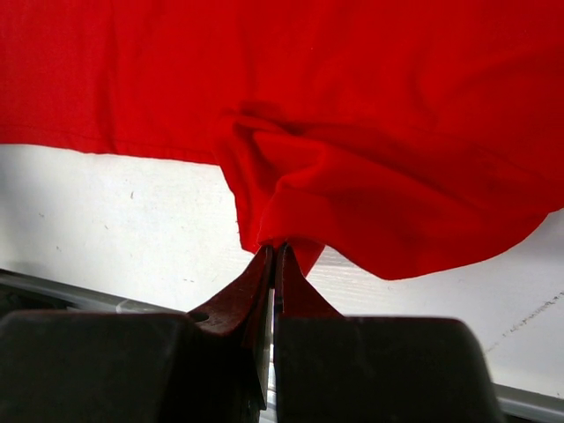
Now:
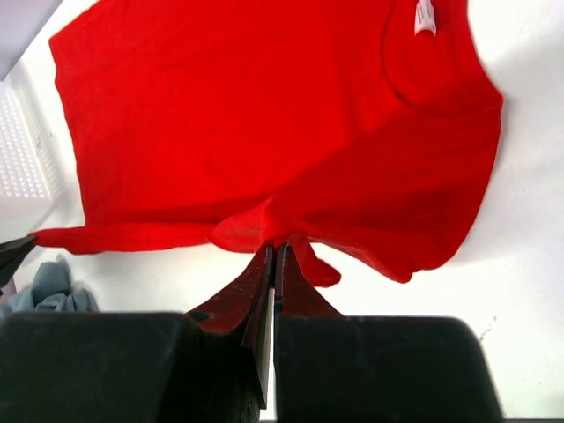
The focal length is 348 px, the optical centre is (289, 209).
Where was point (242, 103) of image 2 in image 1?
out of view
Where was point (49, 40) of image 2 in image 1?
out of view
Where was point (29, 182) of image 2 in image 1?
out of view
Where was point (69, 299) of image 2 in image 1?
out of view
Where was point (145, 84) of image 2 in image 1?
out of view
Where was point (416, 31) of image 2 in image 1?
out of view
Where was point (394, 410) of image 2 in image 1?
on the gripper
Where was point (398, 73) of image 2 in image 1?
out of view
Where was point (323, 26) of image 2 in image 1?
out of view
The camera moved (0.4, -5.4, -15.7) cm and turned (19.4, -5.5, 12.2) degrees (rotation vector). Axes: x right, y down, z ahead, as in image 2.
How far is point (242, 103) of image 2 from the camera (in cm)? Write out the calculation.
In image 1: out of view, so can't triangulate
Depth ≈ 39.6 cm
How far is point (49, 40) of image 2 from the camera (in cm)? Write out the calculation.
In image 1: out of view, so can't triangulate
Depth ≈ 59.6 cm
